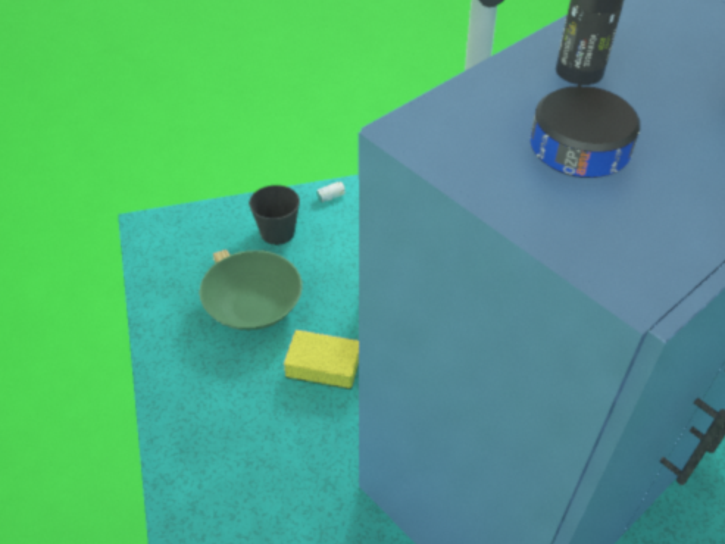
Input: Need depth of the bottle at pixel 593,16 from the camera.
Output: Approximately 2.3 ft.
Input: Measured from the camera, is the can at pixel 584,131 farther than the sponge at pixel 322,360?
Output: no
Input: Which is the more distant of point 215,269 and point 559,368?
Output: Point 215,269.
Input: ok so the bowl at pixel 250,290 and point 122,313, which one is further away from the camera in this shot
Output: Point 122,313 is the farther one.
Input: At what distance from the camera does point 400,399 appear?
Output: About 2.9 ft.
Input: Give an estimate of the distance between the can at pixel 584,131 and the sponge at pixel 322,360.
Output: Looks like 2.4 ft.
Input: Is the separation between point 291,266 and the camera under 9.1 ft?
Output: yes
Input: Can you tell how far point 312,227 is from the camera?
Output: The camera is 5.0 ft from point 312,227.
